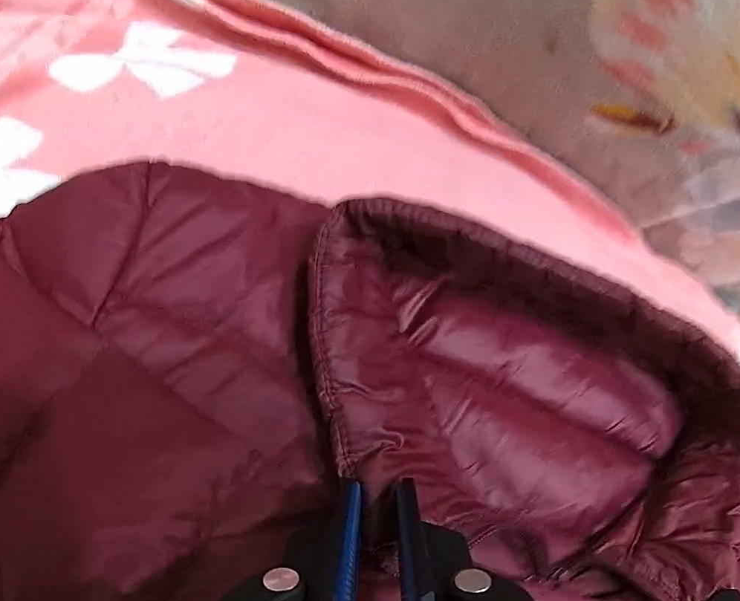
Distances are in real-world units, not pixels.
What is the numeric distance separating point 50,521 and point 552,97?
0.327 meters

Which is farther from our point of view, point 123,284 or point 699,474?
point 699,474

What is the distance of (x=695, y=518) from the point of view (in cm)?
15.2

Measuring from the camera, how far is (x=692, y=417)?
19.8 centimetres

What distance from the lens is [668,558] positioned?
0.471 ft

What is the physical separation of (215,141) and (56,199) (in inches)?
3.61

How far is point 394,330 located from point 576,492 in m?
0.102

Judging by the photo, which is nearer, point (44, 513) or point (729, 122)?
point (44, 513)

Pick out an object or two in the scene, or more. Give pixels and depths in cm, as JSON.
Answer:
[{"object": "maroon puffer jacket", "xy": [29, 410], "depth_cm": 10.1}, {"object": "pink blanket", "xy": [303, 119], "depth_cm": 24.7}]

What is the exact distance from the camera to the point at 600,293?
0.167 m

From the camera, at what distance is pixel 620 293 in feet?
0.549

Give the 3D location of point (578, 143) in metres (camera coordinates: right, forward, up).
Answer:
(0.143, 0.285, 0.115)

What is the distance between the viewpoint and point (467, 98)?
286mm

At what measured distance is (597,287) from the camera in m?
0.166

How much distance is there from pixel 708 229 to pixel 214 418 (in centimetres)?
38.0

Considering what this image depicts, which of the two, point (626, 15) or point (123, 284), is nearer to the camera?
point (123, 284)

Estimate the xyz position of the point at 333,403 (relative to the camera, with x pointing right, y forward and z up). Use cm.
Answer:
(-1.1, 13.3, -3.0)

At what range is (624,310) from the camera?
0.169 metres
